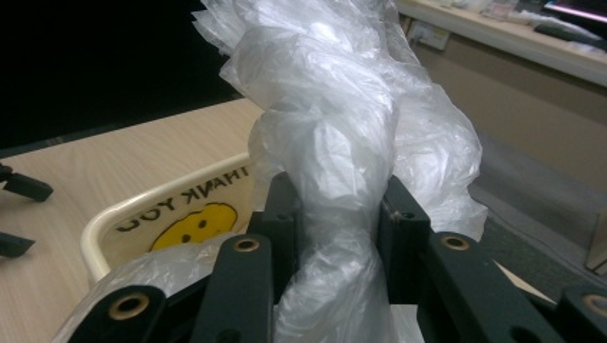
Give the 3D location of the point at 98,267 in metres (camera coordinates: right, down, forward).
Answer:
(-0.112, 0.053, 0.168)

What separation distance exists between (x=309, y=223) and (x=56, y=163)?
0.478 metres

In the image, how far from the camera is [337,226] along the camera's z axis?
3.31 inches

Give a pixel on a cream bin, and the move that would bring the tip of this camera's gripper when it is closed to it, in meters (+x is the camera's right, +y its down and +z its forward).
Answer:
[113,229], offset (-0.132, 0.031, 0.089)

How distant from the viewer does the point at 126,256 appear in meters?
0.225

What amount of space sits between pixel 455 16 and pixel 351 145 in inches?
59.30

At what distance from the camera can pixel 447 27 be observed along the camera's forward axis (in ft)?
4.377

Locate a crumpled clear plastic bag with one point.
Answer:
[337,122]

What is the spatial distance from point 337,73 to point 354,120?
1.03 inches

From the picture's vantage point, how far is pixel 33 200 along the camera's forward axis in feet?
1.214

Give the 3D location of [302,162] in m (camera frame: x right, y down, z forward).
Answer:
(0.000, -0.003, 0.088)

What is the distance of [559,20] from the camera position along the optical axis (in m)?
1.374

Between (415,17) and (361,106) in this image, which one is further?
(415,17)

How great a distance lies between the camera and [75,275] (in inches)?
12.25

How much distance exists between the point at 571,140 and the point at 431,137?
144.7cm

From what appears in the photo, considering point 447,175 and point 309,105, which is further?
point 447,175

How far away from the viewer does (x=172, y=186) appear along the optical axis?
0.227 m

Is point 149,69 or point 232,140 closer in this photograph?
point 232,140

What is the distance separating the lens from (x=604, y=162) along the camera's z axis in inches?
45.45
